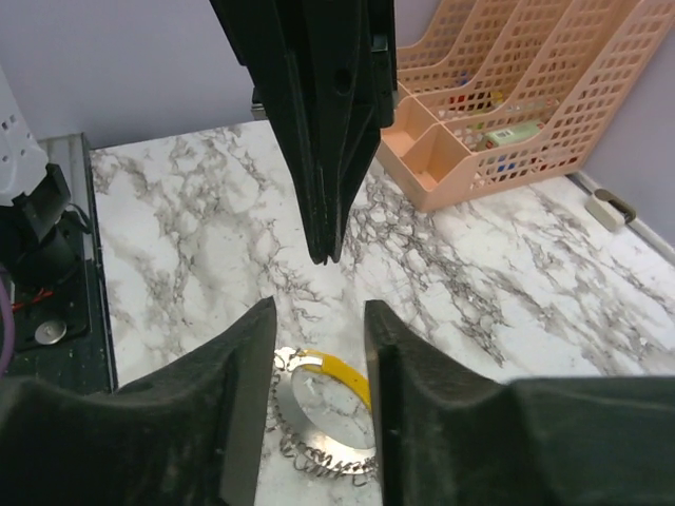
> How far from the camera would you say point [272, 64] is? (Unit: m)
about 0.160m
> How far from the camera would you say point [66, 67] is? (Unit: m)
about 0.594m
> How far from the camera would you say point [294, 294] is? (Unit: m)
about 0.492m
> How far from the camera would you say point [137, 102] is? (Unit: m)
about 0.666m
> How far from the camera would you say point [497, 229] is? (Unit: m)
about 0.589m
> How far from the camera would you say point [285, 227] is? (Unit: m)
about 0.563m
